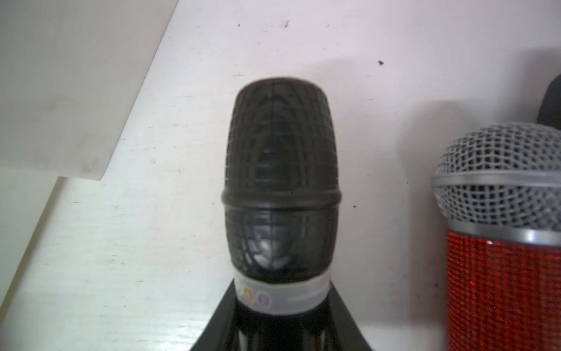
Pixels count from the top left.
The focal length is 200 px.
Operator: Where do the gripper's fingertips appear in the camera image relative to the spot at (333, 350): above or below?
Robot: above
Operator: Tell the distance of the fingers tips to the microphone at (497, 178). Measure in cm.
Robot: 9.8
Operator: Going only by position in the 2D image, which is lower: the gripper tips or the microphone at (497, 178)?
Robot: the gripper tips
